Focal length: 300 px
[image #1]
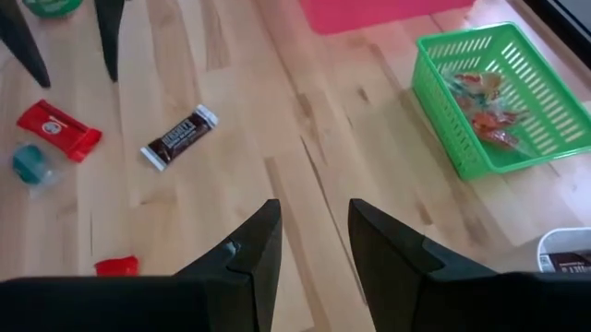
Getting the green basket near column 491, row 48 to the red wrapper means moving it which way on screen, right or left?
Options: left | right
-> left
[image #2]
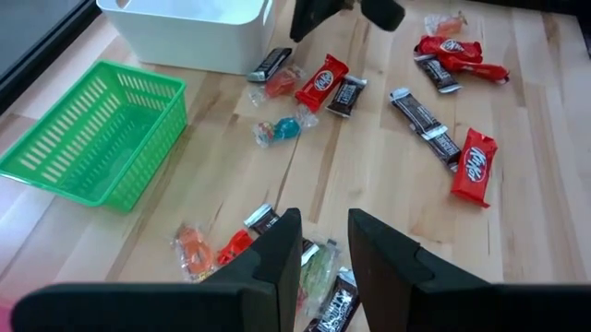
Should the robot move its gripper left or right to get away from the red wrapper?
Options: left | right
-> left
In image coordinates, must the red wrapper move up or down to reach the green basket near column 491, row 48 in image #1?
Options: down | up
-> up
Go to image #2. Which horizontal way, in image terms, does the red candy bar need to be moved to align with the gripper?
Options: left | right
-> left
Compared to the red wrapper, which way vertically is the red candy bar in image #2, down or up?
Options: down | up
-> up
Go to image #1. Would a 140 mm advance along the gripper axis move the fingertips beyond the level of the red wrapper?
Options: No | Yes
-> No
